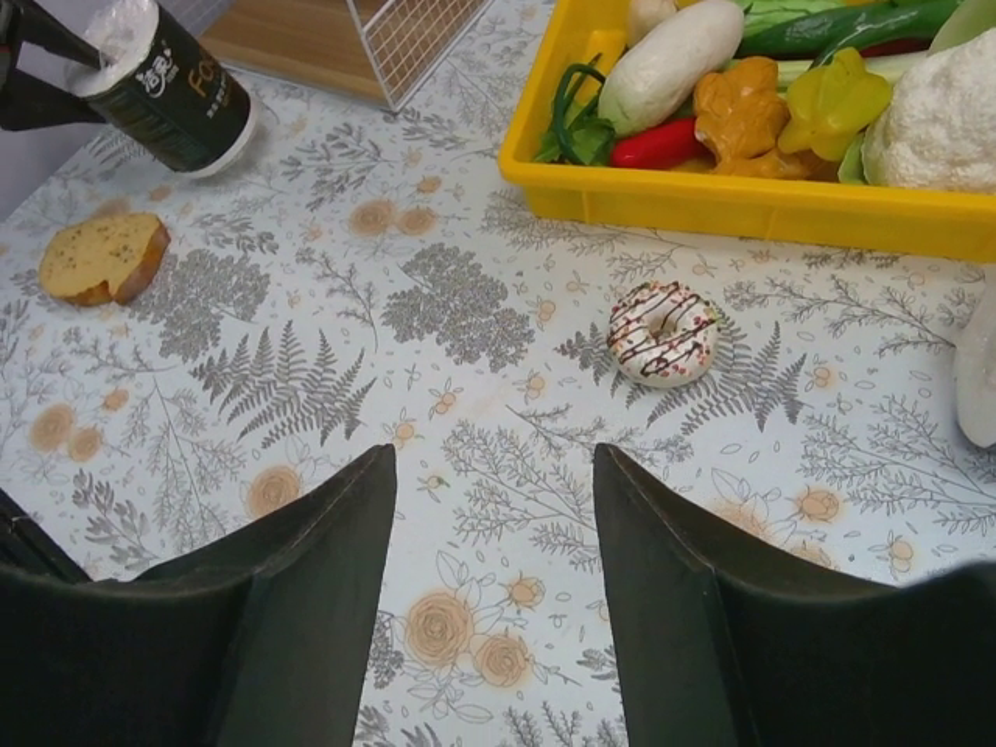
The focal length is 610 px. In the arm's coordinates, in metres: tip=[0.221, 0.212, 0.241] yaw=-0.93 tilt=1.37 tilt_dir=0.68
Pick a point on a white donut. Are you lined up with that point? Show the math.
White donut: at (662, 341)
Going straight down, the gripper lands at: (581, 602)
Gap right in the picture: about 0.061 m
Gap up in the picture: about 0.144 m
Picture right, in the arm's axes = (cos(yaw), sin(yaw)) = (cos(-0.93), sin(-0.93)) = (0.598, -0.802)
Picture up, in the arm's axes = (-sin(yaw), cos(yaw)) = (0.802, 0.598)
Move = gap right * picture right + gap up * picture up = 0.061 * (0.598, -0.802) + 0.144 * (0.802, 0.598) = (0.152, 0.037) m
New position = tip + move = (0.221, 0.212) + (0.152, 0.037) = (0.373, 0.249) m
Length of the move = sqrt(0.152^2 + 0.037^2) = 0.156 m
Lined up (within 0.02 m)? 0.156 >= 0.02, so no
